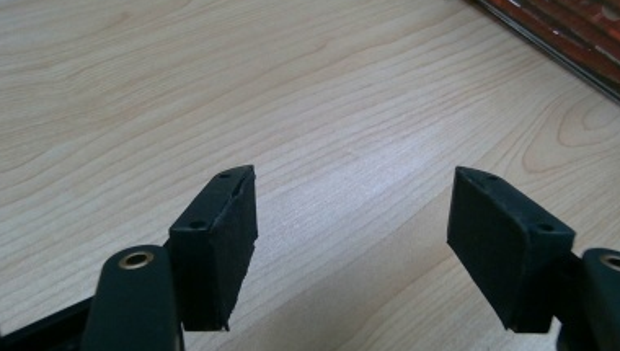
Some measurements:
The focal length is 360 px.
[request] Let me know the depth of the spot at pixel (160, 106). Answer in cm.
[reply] Approx. 18.3 cm.
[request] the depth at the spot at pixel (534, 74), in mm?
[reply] Approx. 206 mm.
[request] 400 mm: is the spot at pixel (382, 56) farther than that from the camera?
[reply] No.
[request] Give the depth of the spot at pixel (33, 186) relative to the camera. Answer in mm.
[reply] Approx. 154 mm.
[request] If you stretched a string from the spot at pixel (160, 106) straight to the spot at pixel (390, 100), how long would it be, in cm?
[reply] Approx. 12.0 cm.
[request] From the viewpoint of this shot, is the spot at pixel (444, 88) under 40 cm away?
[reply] Yes.
